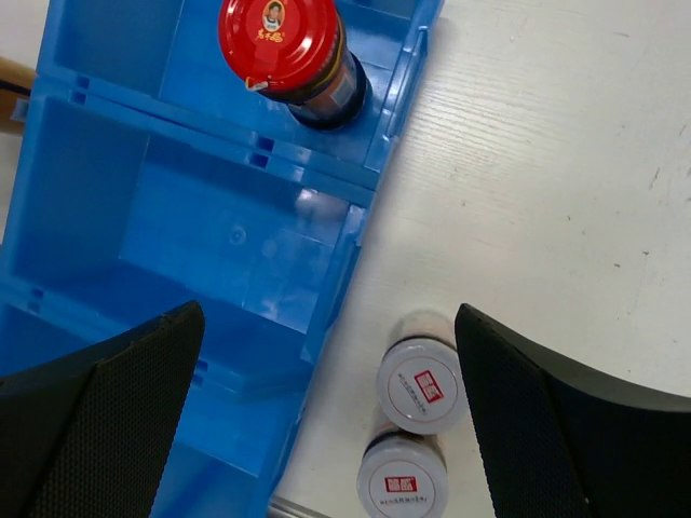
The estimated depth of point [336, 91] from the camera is 27 centimeters.
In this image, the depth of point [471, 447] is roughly 37 centimeters.
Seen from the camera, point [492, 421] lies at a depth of 11 centimeters.
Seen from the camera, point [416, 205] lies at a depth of 35 centimeters.
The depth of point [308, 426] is 39 centimeters.
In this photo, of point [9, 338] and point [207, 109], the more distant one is point [207, 109].
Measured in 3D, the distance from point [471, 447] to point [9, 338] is 38 centimeters.
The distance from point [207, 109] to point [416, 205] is 20 centimeters.
